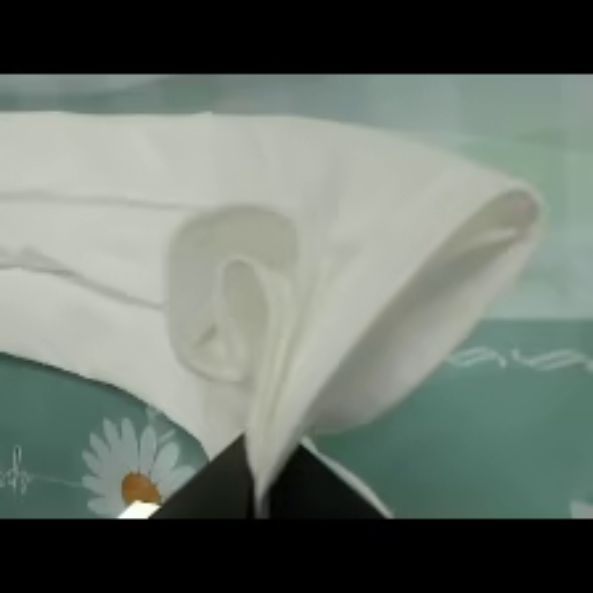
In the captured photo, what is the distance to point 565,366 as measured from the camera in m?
0.269

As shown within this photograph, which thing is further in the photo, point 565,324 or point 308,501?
point 565,324

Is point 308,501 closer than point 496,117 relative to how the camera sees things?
Yes

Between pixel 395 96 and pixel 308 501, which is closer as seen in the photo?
pixel 308 501

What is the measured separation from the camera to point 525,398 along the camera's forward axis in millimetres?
281

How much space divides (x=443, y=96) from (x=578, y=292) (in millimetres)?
103

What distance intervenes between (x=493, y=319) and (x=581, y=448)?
6.9 centimetres

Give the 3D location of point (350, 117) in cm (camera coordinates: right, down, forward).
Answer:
(4.5, -10.2, 29.3)

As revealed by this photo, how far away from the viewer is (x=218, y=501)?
137 millimetres

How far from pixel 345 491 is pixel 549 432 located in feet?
0.572

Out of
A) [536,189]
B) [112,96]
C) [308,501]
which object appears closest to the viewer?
[308,501]

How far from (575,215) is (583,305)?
0.038 metres

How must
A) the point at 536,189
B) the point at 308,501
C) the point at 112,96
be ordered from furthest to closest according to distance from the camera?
the point at 112,96 → the point at 536,189 → the point at 308,501

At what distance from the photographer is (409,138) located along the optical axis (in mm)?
280

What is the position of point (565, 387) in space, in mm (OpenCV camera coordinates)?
(137, 26, 271)

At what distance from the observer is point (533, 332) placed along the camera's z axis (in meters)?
0.273

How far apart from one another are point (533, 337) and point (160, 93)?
9.33 inches

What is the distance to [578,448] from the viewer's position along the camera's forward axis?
0.274 meters

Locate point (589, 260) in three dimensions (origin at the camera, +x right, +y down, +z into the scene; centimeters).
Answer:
(13.9, -2.9, 25.5)

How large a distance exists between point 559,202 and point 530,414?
0.096 meters

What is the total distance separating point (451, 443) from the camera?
0.300m

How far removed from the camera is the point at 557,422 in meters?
0.276

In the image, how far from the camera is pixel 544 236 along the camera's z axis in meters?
0.259
